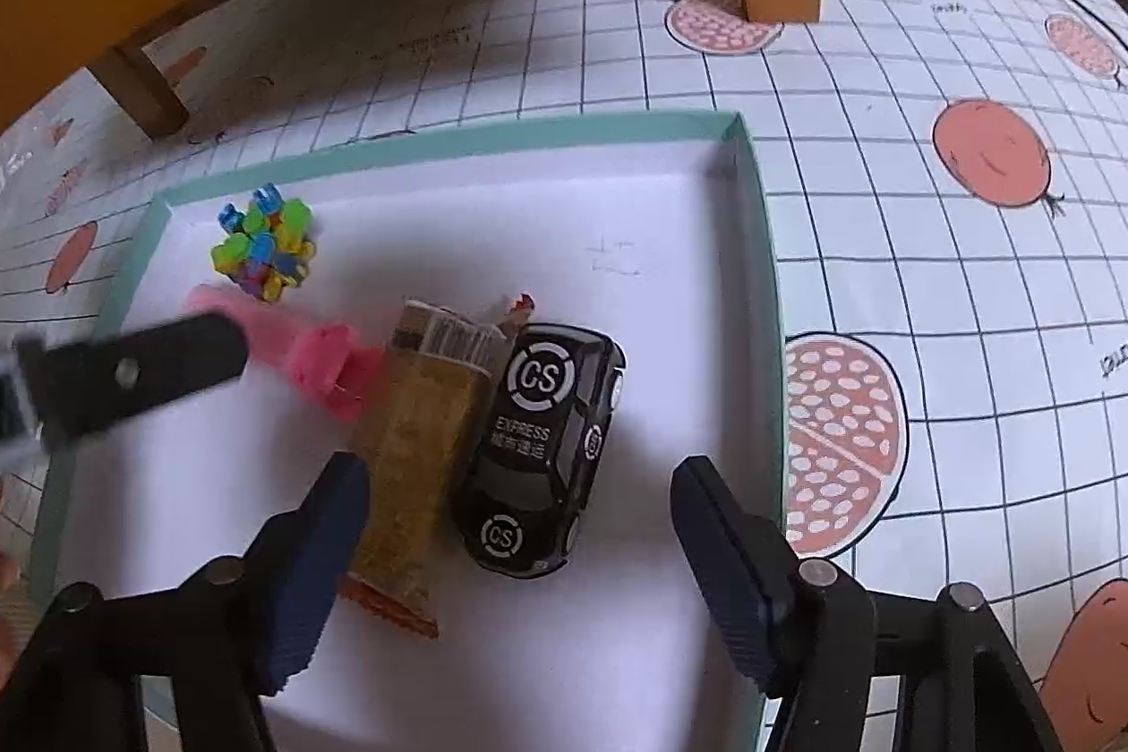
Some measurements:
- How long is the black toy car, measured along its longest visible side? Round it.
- 3 inches end to end.
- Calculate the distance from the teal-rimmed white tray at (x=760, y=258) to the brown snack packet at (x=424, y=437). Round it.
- Looks like 4 inches.
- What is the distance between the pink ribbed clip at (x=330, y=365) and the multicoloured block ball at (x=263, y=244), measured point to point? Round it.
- My estimate is 3 inches.
